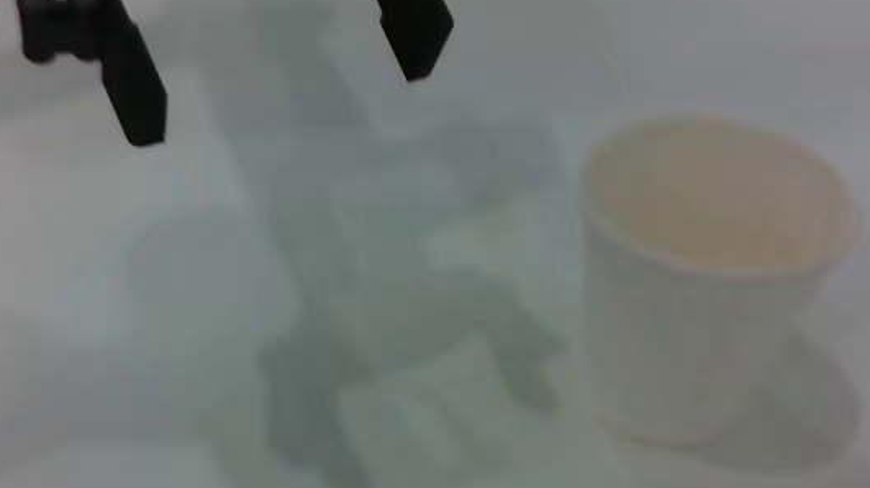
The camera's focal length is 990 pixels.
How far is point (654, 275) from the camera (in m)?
0.273
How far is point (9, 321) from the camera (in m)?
0.378
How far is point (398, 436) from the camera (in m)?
0.340
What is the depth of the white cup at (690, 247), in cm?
31.0
